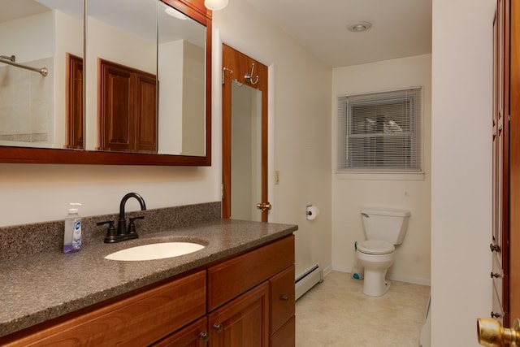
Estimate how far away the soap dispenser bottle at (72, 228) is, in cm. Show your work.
Edges: (73, 202), (71, 252)
Actual size ~ 17.9 cm
Apparent size = sqrt((73 - 71)**2 + (252 - 202)**2) = 50 px
Focal length ~ 340 px
Distance = focal length * actual size / apparent size = 340 * 17.9 / 50 = 121.7 cm
